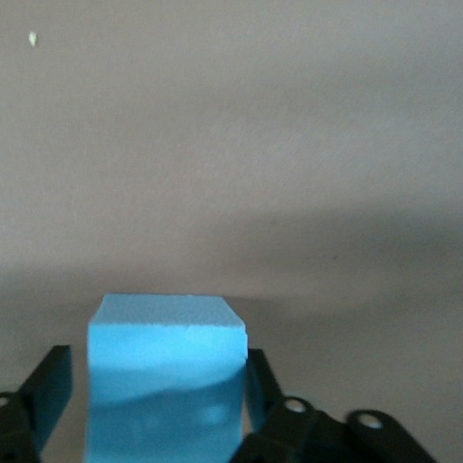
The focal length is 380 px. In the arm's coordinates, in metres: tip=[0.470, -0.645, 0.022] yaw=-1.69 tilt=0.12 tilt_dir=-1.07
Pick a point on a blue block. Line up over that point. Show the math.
Blue block: pixel (165, 377)
Going straight down, the gripper lands at: (158, 376)
Gap right in the picture: about 0.002 m
Gap up in the picture: about 0.010 m
Picture right, in the arm's axes = (cos(yaw), sin(yaw)) = (cos(-1.69), sin(-1.69)) = (-0.119, -0.993)
Picture up, in the arm's axes = (-sin(yaw), cos(yaw)) = (0.993, -0.119)
Move = gap right * picture right + gap up * picture up = 0.002 * (-0.119, -0.993) + 0.010 * (0.993, -0.119) = (0.010, -0.003) m
Target = tip + move = (0.470, -0.645) + (0.010, -0.003) = (0.480, -0.648) m
Length of the move = sqrt(0.010^2 + (-0.003)^2) = 0.010 m
Lined up before moving (within 0.02 m)? 0.010 < 0.02, so yes
